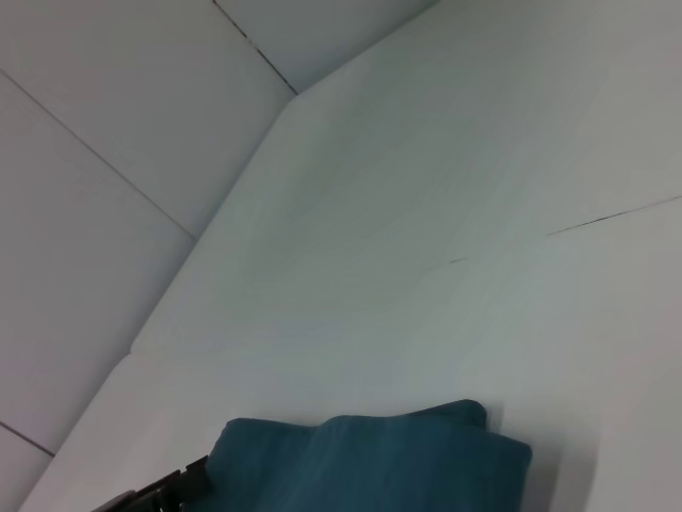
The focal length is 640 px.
Prompt: Depth to the spot at (169, 197), please. In m, please.
Response: 1.059

Prompt: Does the camera see the spot at (637, 494) at a greater distance than the spot at (102, 488)? True or false?
Response: false

Prompt: What's the spatial distance between the spot at (160, 239) and the spot at (102, 488) in m?
Response: 0.446

Prompt: Is the spot at (246, 86) more remote from the camera than the spot at (160, 239)? True or false?
Response: true

Prompt: how far away is the spot at (328, 106) from the camera in this shot
In m, please.
Response: 1.045

